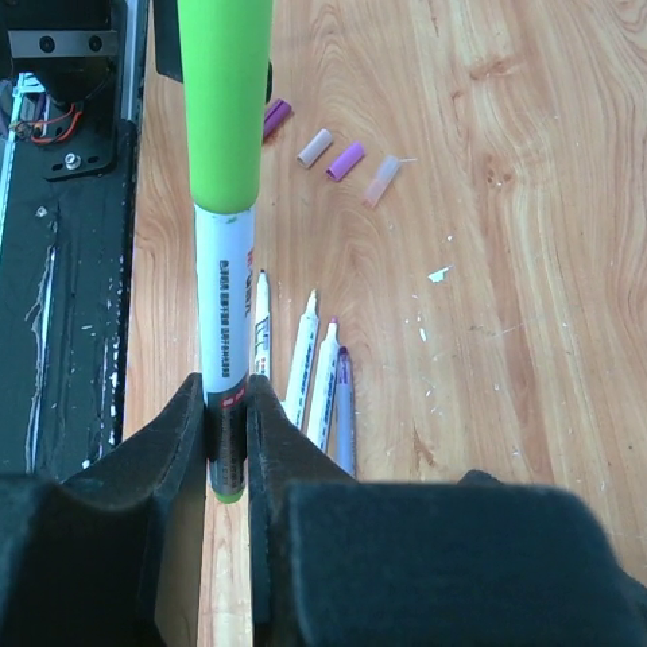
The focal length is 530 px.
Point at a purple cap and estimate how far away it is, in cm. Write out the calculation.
Location: (353, 154)
Edge pixels: (330, 177), (361, 146)
Size in pixels = sqrt((361 - 330)^2 + (177 - 146)^2) = 44 px
True size ≈ 3.3 cm
Distance from the camera = focal length * true size / size in pixels = 530 * 3.3 / 44 = 39.8 cm
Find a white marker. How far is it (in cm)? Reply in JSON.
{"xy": [307, 326], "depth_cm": 35.2}
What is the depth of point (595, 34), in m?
0.371
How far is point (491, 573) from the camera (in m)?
0.030
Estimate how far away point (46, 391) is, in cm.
40.0
